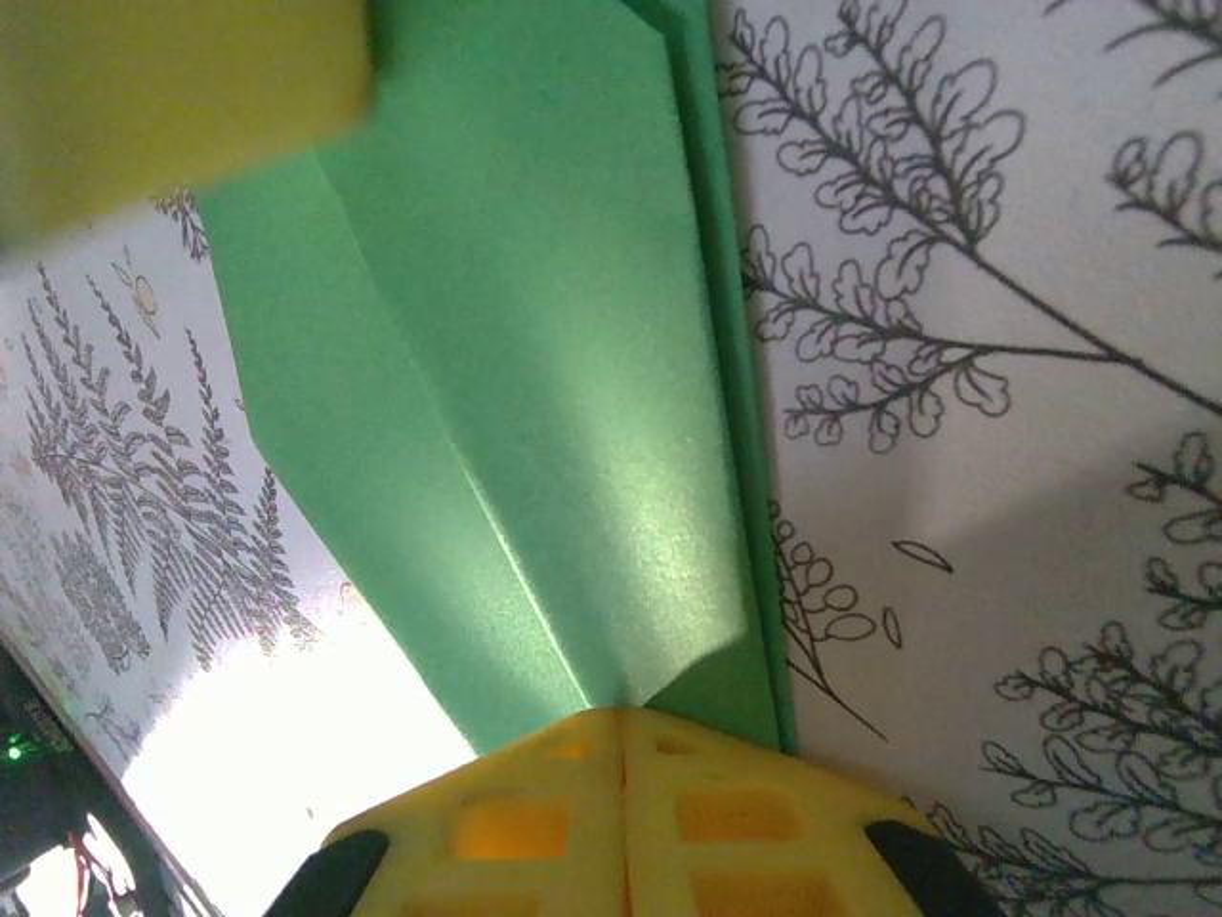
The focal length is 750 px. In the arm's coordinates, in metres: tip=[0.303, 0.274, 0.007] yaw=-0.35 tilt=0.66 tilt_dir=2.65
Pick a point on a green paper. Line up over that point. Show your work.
Green paper: at (478, 291)
Going straight down, the gripper lands at: (628, 739)
Offset right in the picture ~ -0.016 m
Offset up in the picture ~ 0.056 m
Picture right, in the arm's axes = (cos(yaw), sin(yaw)) = (cos(-0.35), sin(-0.35)) = (0.939, -0.343)
Picture up, in the arm's axes = (-sin(yaw), cos(yaw)) = (0.343, 0.939)
Move = offset right * picture right + offset up * picture up = -0.016 * (0.939, -0.343) + 0.056 * (0.343, 0.939) = (0.004, 0.058) m
Target = tip + move = (0.303, 0.274) + (0.004, 0.058) = (0.307, 0.332) m
Length of the move = sqrt(0.004**2 + 0.058**2) = 0.058 m
Already lined up (within 0.02 m)? 0.058 >= 0.02, so no
